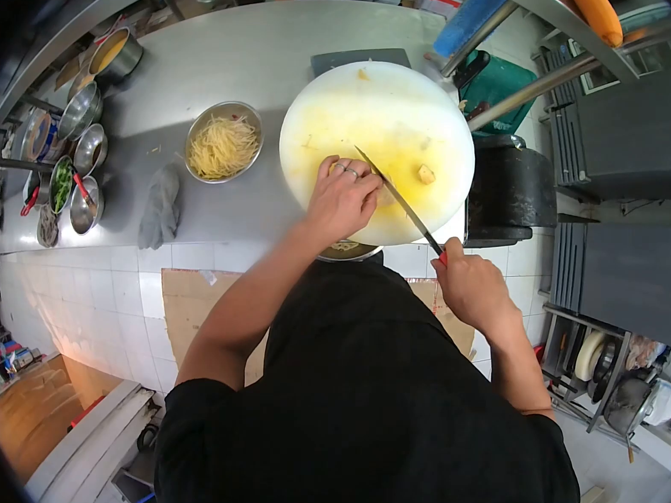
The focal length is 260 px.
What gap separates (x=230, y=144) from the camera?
460mm

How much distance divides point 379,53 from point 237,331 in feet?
2.013

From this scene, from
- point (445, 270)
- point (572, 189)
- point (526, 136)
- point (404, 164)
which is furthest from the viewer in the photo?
point (526, 136)

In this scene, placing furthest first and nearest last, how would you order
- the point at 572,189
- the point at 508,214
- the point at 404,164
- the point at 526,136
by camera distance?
the point at 526,136 > the point at 572,189 > the point at 508,214 > the point at 404,164

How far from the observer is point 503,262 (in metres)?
1.470

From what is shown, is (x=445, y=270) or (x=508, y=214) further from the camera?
(x=508, y=214)

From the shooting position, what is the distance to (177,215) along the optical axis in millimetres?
515

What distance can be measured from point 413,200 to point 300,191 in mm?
197

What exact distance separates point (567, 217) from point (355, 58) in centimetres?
151.0

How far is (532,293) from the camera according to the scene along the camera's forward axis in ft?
4.826

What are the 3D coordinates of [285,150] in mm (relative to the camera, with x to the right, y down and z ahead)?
(-88, -175, 430)

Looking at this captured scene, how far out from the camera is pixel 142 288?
127.0cm

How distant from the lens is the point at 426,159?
436 millimetres

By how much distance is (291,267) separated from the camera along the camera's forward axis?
366 mm

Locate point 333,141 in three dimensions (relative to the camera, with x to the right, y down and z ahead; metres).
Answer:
(-0.005, -0.192, 0.432)

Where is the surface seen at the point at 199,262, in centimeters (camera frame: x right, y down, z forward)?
(-75.0, 5.6, 131.3)

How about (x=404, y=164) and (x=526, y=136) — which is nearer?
(x=404, y=164)

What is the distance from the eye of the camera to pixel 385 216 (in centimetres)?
44.4

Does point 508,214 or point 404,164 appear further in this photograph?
point 508,214

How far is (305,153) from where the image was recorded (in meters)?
0.430

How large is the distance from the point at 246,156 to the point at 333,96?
8.17 inches

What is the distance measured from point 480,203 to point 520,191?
0.259m

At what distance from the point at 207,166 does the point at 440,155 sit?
450 mm
